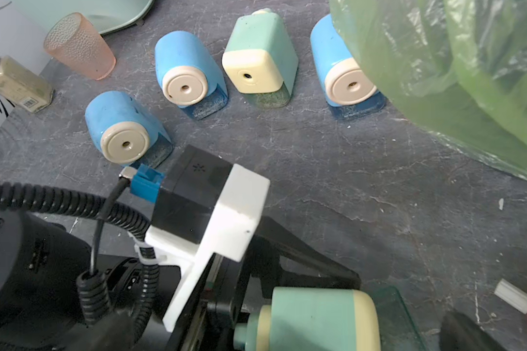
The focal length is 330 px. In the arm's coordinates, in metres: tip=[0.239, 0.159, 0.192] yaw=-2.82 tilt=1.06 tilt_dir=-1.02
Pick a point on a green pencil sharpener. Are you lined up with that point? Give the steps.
Green pencil sharpener: pixel (313, 331)
Going straight down, the gripper lands at: (352, 342)
Offset right in the image ≈ -0.020 m
Offset up in the image ≈ 0.004 m
Image right, in the arm's axes = (cos(yaw), sin(yaw)) = (cos(-2.82), sin(-2.82)) = (-0.949, -0.316)
Image up, in the arm's axes = (-sin(yaw), cos(yaw)) = (0.316, -0.949)
Move = offset right · image right + offset up · image up = -0.020 · (-0.949, -0.316) + 0.004 · (0.316, -0.949) = (0.020, 0.003) m
New position = tip + move = (0.239, 0.159) + (0.020, 0.003) = (0.259, 0.162) m
Length of the move = √(0.020² + 0.003²) = 0.02022 m
Lined up (within 0.02 m)? 0.02022 ≥ 0.02, so no
